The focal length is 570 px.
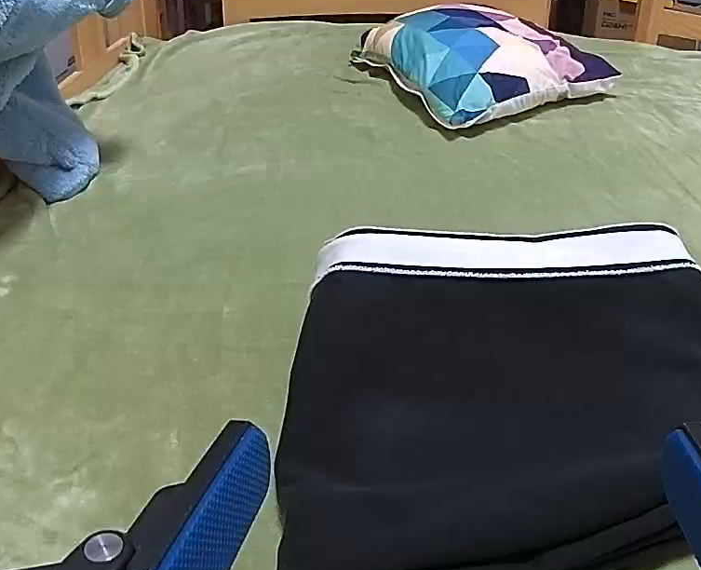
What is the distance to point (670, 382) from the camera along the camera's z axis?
0.332 metres

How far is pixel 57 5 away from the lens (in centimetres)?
50.8

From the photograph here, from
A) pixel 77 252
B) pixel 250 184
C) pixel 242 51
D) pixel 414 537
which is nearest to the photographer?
pixel 414 537

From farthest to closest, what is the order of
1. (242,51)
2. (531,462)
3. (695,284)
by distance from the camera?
(242,51), (695,284), (531,462)

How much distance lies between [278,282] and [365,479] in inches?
9.79

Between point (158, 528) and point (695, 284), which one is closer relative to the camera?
point (158, 528)

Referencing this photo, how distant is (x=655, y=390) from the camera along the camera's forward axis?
0.330 meters

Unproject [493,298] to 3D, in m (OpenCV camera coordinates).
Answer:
(0.101, 0.010, 0.397)

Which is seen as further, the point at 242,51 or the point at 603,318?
the point at 242,51

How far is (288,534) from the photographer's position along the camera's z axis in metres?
0.286

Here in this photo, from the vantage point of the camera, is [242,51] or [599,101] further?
[242,51]

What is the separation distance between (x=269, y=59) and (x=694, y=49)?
0.998 metres

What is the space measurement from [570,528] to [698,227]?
467 millimetres

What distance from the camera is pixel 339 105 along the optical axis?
847mm

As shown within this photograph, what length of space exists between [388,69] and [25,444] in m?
0.762

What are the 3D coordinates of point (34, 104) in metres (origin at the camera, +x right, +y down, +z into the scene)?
(-0.426, -0.227, 0.648)

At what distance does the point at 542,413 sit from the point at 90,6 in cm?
62.6

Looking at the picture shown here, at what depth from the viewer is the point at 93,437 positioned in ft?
1.291

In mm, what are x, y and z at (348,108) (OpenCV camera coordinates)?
(-9, -264, 841)

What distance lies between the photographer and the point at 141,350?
0.465 metres

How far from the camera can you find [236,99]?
89.6 cm

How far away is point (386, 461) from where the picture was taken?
32.1 cm

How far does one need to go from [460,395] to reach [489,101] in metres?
0.522
